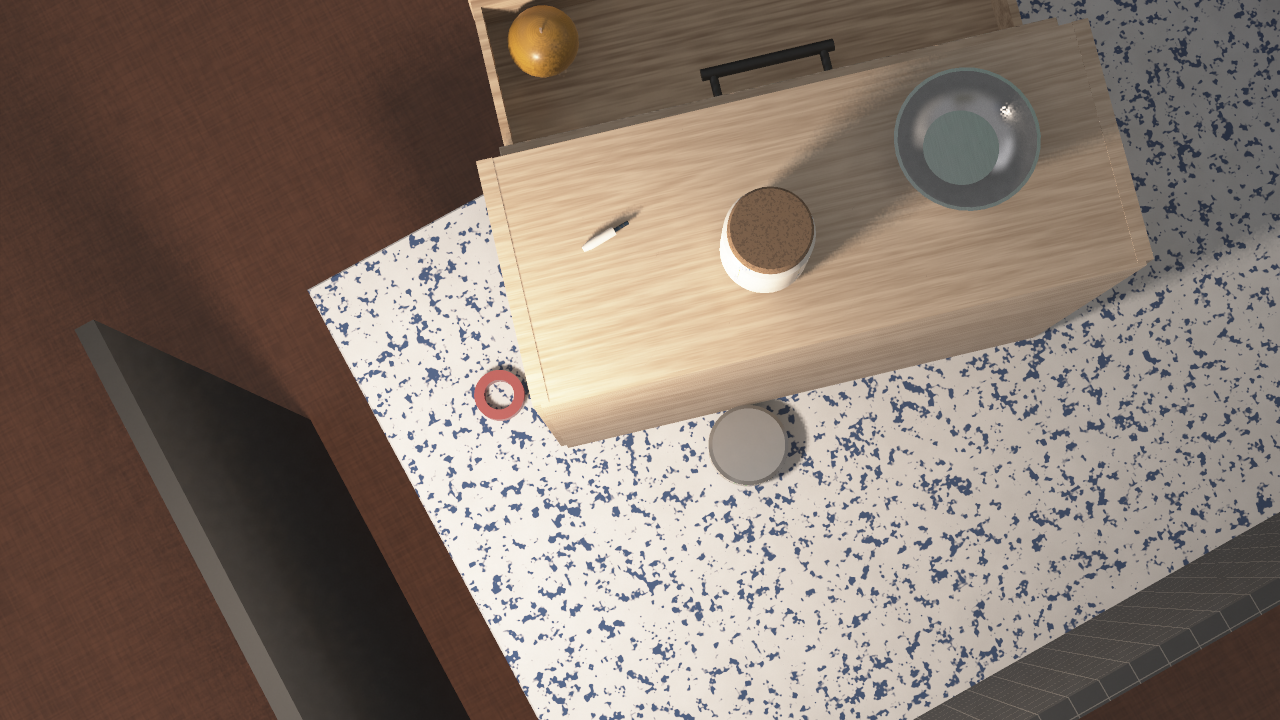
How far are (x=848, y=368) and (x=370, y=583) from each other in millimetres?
946

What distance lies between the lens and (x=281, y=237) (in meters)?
2.86

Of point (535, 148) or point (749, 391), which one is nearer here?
point (535, 148)

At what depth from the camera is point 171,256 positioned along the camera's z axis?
9.365 ft

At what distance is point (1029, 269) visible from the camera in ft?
5.05

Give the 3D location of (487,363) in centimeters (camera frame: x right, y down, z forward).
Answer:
(-16.5, 0.4, 200.0)

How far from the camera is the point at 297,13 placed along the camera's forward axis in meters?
2.90

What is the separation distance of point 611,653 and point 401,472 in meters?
0.92

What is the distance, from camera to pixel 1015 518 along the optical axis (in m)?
1.98

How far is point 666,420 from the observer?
193.6 centimetres

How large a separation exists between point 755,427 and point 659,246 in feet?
1.49

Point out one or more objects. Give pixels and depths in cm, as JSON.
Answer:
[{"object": "can", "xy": [748, 445], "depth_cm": 195.2}, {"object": "bowl", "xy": [967, 139], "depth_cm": 154.7}]

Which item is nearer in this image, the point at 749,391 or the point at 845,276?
the point at 845,276

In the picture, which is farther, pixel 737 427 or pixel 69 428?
pixel 69 428

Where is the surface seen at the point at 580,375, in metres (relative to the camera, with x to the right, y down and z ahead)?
(-0.049, 0.013, 1.531)

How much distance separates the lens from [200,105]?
2882 millimetres

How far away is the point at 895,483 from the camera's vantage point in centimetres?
198.0

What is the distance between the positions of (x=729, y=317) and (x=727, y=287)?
0.03m
